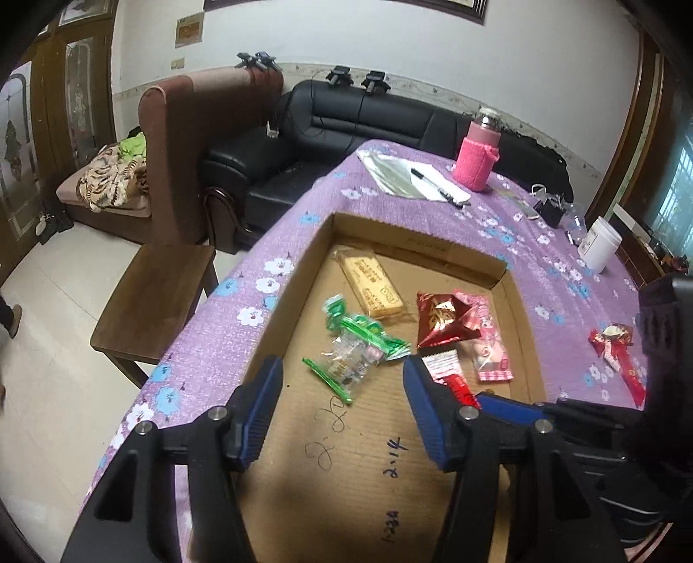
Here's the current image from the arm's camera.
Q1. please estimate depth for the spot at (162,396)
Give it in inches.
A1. 5.4

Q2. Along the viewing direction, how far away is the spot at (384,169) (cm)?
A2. 45.0

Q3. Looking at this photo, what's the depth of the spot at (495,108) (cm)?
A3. 114.5

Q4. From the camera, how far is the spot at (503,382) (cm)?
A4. 19.3

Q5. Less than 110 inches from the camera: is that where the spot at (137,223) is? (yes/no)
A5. yes

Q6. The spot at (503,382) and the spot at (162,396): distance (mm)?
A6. 267

